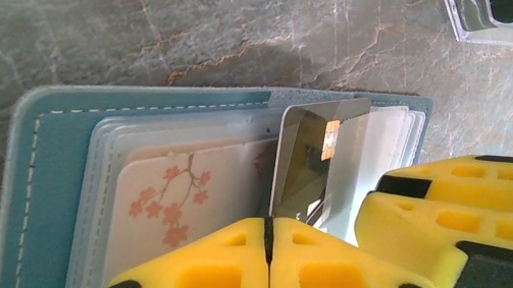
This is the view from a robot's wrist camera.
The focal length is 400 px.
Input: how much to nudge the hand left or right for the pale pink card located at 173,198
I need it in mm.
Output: 20 left
